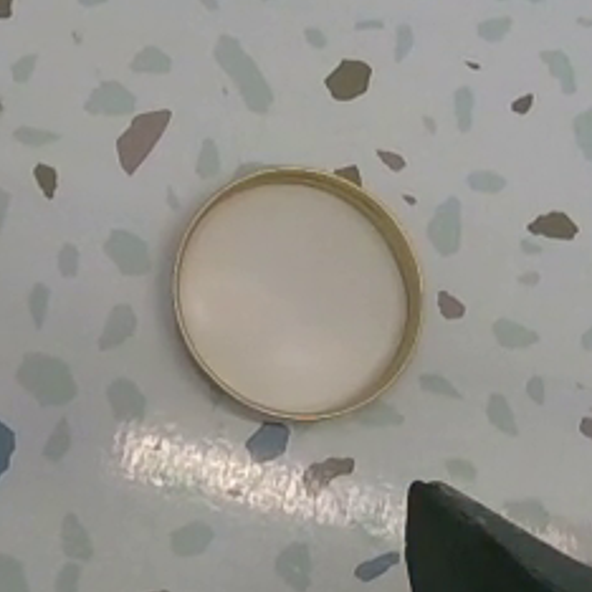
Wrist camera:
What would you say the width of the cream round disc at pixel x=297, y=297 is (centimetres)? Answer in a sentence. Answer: The estimated width of the cream round disc at pixel x=297, y=297 is 8.3 centimetres.
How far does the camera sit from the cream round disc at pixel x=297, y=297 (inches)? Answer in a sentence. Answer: The cream round disc at pixel x=297, y=297 lies at roughly 13.2 inches from the camera.
